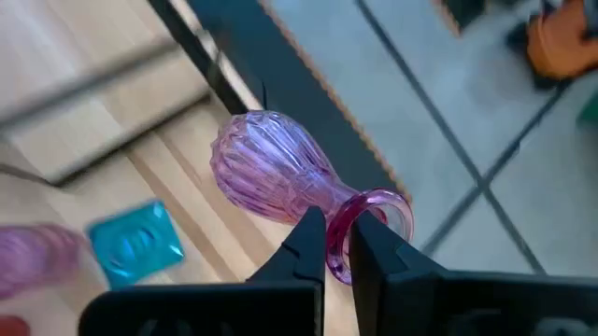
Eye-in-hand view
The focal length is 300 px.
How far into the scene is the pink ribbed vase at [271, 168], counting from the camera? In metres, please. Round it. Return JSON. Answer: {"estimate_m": 0.14}
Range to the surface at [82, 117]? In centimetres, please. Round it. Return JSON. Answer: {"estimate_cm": 32}
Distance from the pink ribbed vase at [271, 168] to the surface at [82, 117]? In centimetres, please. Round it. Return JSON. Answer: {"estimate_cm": 28}
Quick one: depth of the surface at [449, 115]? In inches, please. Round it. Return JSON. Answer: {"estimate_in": 72}
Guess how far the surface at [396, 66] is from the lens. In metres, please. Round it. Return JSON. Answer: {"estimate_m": 1.73}
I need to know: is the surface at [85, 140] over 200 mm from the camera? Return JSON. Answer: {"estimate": true}
